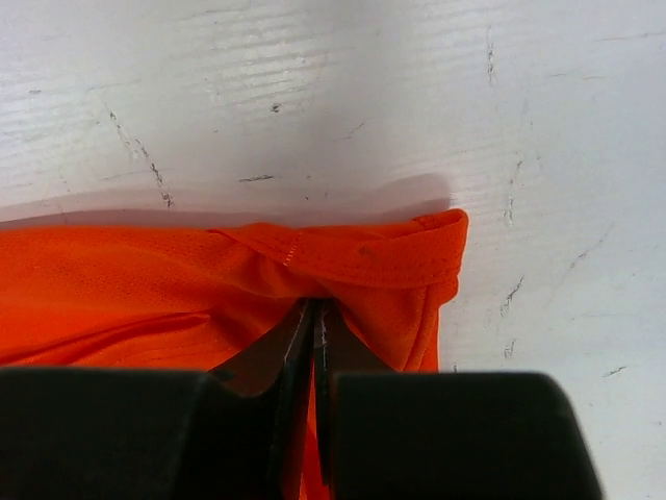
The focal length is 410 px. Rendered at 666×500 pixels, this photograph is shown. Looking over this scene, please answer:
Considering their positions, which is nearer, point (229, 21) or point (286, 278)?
point (229, 21)

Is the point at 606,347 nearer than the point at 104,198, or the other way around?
the point at 104,198

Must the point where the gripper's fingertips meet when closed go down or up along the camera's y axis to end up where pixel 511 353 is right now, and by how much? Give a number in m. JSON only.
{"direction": "down", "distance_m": 0.022}

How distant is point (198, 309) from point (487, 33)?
122 mm

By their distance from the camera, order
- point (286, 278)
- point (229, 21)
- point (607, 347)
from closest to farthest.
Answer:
point (229, 21), point (286, 278), point (607, 347)

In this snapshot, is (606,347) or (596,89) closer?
(596,89)

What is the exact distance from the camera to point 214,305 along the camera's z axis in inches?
5.56

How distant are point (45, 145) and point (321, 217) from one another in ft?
0.292

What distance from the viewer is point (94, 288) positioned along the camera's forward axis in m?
0.136

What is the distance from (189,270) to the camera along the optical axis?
13.3cm

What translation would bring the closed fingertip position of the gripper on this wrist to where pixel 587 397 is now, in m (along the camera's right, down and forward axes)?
(0.113, 0.043, 0.020)

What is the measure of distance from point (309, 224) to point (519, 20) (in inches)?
3.26

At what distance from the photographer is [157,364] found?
15.5 cm

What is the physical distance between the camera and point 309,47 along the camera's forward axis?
0.111 metres

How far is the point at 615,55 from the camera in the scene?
110mm

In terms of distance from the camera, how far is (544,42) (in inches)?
4.30

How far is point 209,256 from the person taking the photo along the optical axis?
0.131 meters

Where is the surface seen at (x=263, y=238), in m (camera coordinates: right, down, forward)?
(-0.022, -0.006, 0.128)

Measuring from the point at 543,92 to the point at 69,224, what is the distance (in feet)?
0.513

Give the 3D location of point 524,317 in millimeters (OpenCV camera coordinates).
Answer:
(71, 23, 151)

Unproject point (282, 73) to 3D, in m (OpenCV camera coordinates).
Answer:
(-0.014, -0.052, 0.115)

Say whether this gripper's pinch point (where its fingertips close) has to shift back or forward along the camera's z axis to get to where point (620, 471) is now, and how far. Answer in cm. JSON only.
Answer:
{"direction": "forward", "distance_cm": 4.1}

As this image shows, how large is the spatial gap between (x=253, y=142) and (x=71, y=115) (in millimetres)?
55

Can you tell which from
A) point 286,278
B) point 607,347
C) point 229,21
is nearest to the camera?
point 229,21

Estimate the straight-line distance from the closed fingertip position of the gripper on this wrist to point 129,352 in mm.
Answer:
72

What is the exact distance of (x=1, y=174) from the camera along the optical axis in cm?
13.1

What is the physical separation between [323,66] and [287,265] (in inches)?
2.30
